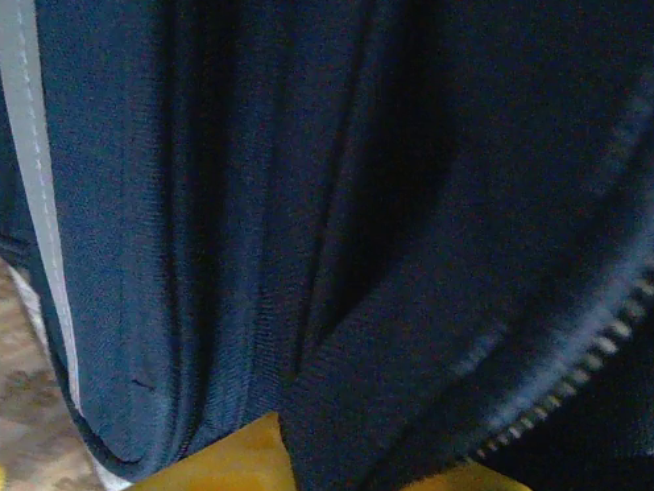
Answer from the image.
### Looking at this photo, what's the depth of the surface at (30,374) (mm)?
It's about 607 mm away.

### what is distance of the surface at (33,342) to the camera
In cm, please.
Roughly 61.7 cm.

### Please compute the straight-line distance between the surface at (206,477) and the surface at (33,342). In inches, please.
Close to 25.7 in.

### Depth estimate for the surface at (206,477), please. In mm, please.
Its depth is about 69 mm.

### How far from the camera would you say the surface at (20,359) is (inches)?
The camera is 23.8 in from the surface at (20,359).

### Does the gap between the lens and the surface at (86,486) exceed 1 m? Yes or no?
No

